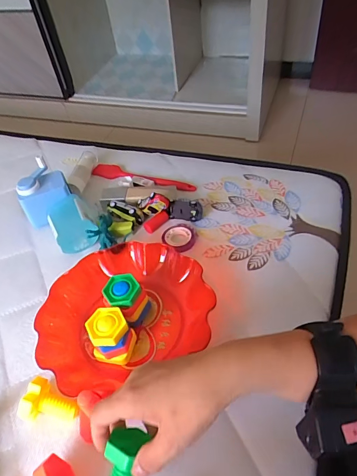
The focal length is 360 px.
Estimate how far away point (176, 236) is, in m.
0.558
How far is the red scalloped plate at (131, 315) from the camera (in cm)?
46.2
